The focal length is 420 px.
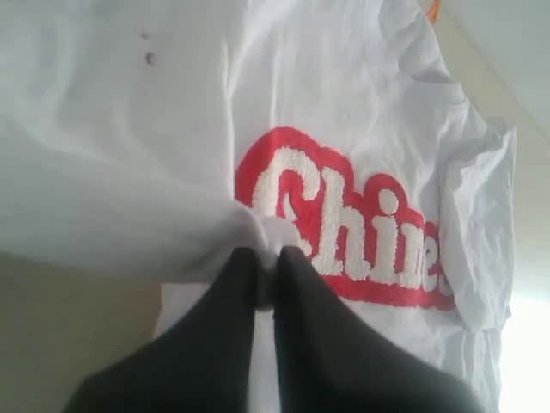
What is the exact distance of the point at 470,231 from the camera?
0.38 meters

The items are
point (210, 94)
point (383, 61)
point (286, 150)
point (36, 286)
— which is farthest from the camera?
point (383, 61)

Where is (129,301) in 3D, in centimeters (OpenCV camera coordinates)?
(-5.7, 4.5, 16.9)

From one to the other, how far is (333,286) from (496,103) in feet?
1.18

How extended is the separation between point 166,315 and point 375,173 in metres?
0.17

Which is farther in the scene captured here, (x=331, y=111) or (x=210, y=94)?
(x=331, y=111)

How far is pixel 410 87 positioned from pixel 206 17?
196 millimetres

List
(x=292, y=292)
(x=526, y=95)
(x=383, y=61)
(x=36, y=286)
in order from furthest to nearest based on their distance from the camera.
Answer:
1. (x=526, y=95)
2. (x=383, y=61)
3. (x=36, y=286)
4. (x=292, y=292)

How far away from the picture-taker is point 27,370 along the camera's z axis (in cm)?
14.3

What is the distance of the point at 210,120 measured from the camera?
0.588 ft

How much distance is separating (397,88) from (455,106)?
0.07 meters

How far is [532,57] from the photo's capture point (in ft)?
1.55

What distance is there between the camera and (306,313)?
8.0 cm

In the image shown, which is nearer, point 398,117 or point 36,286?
point 36,286

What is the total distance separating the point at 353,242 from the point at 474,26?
11.76 inches

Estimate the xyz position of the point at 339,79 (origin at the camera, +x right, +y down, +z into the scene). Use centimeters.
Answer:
(4.2, -6.9, 27.2)

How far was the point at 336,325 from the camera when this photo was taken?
0.249ft

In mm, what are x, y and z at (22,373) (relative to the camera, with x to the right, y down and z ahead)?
(-83, 62, 142)

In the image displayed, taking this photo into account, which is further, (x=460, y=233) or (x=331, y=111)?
(x=460, y=233)

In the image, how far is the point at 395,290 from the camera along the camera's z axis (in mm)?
286

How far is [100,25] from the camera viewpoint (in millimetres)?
158

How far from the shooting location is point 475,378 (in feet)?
1.28

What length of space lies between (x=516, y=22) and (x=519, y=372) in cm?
37.8
